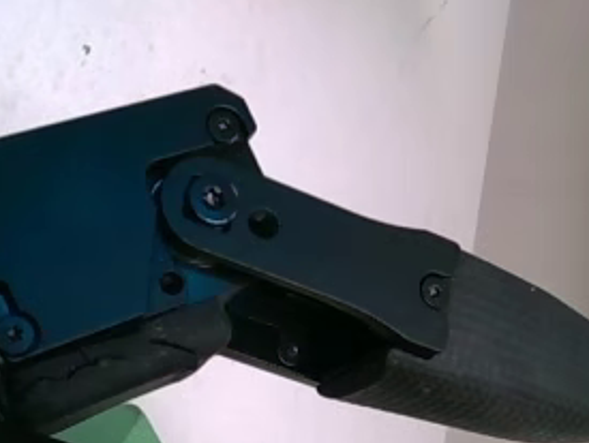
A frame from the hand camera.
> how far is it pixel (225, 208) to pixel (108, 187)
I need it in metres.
Roughly 0.012 metres in a straight line.
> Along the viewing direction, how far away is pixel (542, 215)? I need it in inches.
26.9 inches from the camera.
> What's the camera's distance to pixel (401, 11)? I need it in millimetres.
The camera is 517 millimetres from pixel (401, 11).
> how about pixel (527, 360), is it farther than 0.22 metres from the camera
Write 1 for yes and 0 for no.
0
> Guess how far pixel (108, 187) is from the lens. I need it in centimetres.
Somewhere near 8.6 centimetres.
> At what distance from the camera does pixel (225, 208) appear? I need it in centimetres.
Looks like 8.8 centimetres.
